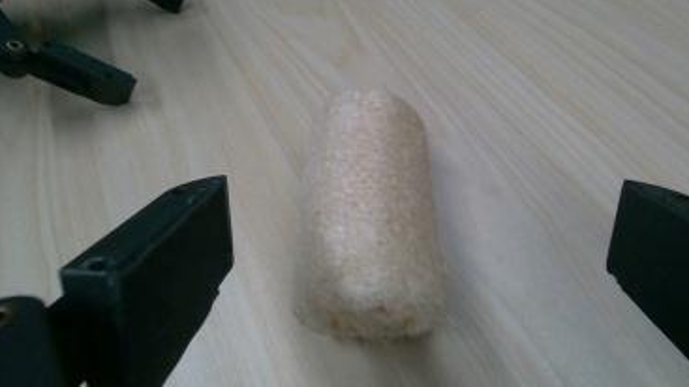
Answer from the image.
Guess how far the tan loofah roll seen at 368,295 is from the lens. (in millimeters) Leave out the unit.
109
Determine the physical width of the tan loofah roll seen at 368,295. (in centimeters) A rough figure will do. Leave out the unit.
4
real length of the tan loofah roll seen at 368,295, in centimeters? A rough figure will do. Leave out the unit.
9
